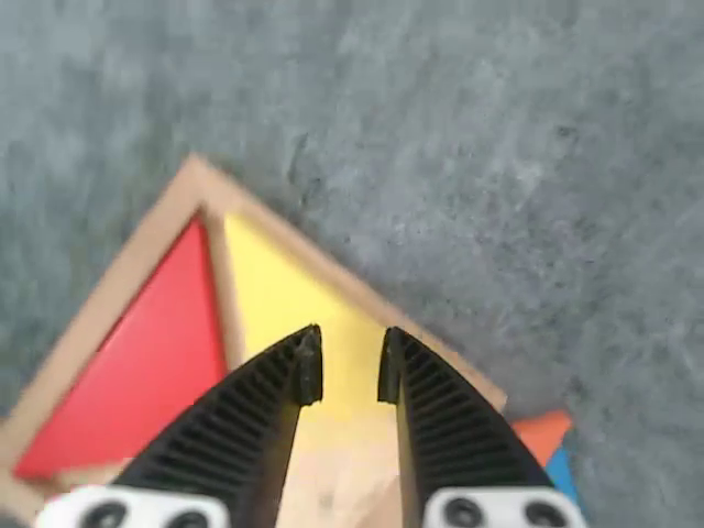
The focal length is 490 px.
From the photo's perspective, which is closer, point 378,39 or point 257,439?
point 257,439

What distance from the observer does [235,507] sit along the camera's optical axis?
7.5 centimetres

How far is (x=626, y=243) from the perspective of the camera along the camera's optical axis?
16.4cm

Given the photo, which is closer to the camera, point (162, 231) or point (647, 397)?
point (162, 231)

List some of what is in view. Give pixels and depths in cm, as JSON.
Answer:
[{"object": "wooden tray", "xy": [110, 298], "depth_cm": 14.7}]

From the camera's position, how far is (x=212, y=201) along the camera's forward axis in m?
0.14

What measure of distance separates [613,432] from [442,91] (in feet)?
0.42

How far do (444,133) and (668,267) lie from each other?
88 mm

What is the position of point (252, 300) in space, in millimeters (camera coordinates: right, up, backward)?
(-33, -11, -149)

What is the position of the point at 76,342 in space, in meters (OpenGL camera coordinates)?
(-0.085, -0.023, -0.148)

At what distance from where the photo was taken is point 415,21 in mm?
150

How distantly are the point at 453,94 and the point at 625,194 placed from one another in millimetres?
65

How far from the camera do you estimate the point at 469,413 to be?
0.10 meters

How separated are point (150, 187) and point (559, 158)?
12.8 cm

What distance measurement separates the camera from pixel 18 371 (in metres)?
0.16

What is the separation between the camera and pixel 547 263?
163 mm

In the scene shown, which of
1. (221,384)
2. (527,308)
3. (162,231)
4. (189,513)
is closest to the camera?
(189,513)

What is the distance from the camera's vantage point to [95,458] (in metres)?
0.15
